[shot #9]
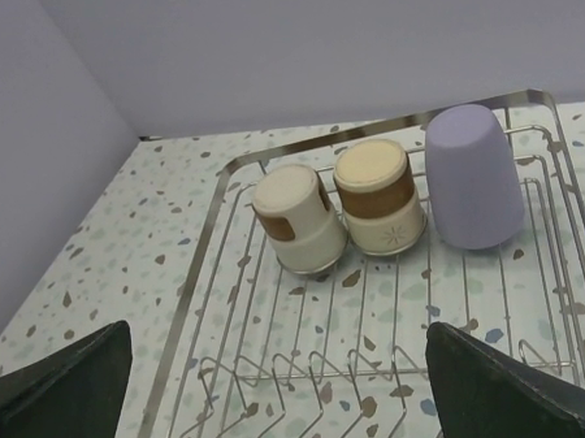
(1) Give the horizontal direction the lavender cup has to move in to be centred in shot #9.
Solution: left
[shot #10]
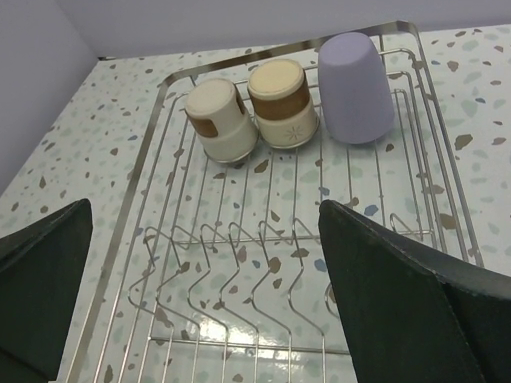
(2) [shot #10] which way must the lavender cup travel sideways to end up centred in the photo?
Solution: left
